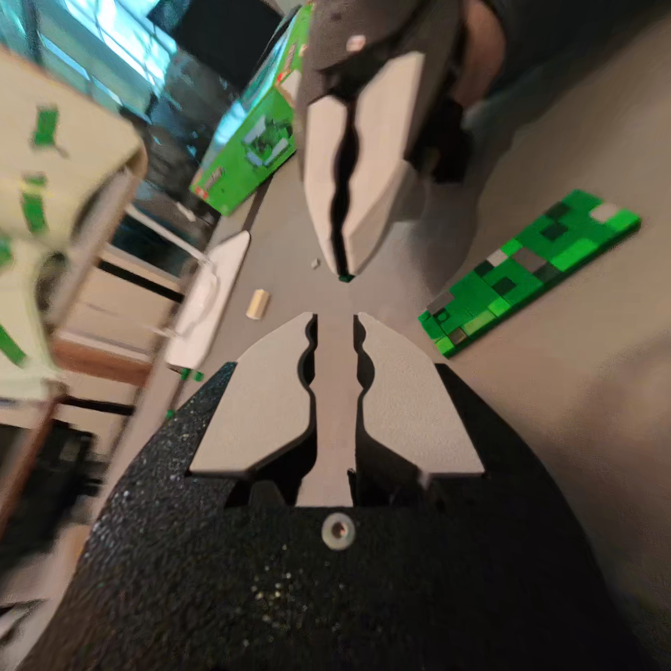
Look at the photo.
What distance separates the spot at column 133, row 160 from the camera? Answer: Approx. 37.5 cm.
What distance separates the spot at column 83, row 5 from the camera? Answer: Approx. 381.0 cm.
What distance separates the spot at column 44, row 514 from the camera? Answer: Approx. 141.4 cm.
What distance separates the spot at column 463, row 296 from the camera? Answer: Approx. 15.5 cm.
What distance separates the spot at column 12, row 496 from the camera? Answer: Approx. 113.4 cm.
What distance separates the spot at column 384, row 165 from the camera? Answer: Approx. 12.6 cm.
